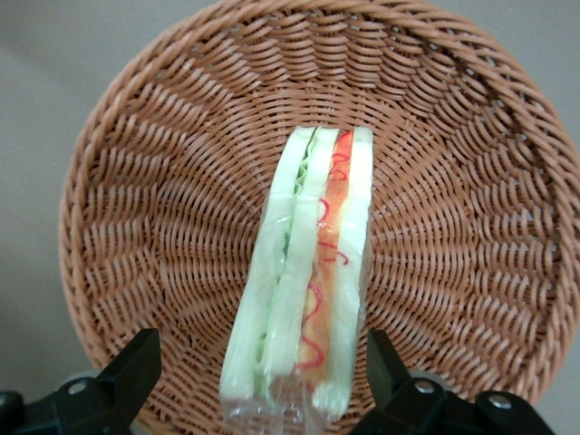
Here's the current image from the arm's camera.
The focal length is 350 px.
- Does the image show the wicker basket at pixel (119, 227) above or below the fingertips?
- The wicker basket at pixel (119, 227) appears above the fingertips in the image.
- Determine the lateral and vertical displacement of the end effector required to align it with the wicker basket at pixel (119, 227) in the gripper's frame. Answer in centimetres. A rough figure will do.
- It's 10 cm left and 4 cm up in the gripper's frame.
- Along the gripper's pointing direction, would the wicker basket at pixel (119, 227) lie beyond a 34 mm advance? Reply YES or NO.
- YES.
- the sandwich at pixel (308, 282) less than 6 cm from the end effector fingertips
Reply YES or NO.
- YES.
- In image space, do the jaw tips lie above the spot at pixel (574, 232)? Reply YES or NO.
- NO.
